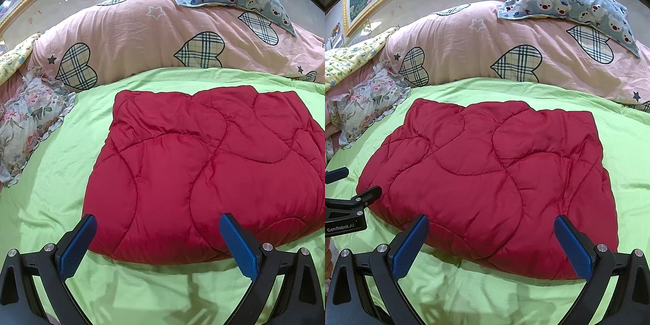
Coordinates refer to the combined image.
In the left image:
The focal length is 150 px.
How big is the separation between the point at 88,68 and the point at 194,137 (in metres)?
0.547

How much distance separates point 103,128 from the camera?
17.44 inches

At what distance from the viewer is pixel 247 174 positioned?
175 millimetres

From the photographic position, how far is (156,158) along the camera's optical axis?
0.705 ft

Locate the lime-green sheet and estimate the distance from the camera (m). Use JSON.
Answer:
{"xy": [56, 155], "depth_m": 0.409}

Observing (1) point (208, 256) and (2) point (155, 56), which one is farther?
(2) point (155, 56)

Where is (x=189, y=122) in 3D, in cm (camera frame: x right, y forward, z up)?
(4.5, 24.8, 6.5)

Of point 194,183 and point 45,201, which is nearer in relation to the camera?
point 194,183

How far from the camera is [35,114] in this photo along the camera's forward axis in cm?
42.8

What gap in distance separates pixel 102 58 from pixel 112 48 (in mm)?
59

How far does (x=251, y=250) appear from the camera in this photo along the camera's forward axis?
0.063 metres

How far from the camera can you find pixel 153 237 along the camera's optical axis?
160 millimetres

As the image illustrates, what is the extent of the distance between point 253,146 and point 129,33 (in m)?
0.515

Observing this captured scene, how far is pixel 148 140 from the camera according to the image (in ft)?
0.786

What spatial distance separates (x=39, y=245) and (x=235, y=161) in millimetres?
420

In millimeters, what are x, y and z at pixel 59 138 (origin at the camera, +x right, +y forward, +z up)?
(-355, 458, 88)

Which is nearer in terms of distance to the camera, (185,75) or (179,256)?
(179,256)

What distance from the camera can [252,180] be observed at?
0.551 ft
